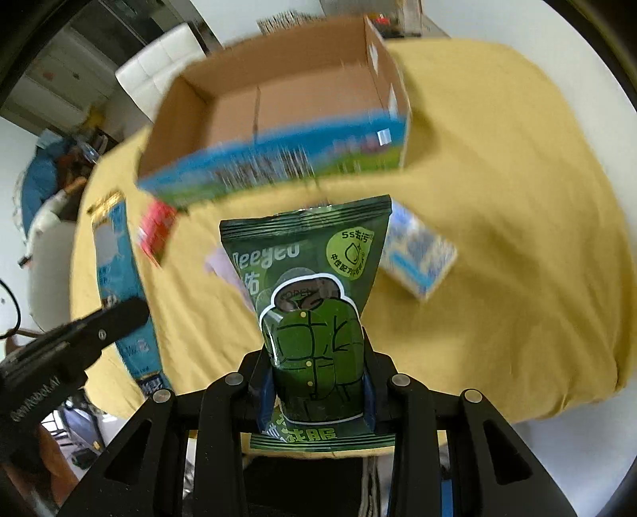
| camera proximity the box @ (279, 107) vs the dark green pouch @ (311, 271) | the dark green pouch |
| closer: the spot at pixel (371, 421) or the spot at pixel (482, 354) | the spot at pixel (371, 421) |
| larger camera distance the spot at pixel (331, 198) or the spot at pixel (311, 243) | the spot at pixel (331, 198) |
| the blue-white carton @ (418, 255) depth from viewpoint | 248 millimetres |
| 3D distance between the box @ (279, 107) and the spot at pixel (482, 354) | 434 millimetres |
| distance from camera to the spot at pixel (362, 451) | 225 millimetres |
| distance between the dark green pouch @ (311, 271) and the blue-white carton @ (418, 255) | 190 millimetres |
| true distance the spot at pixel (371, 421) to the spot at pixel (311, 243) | 71 millimetres |
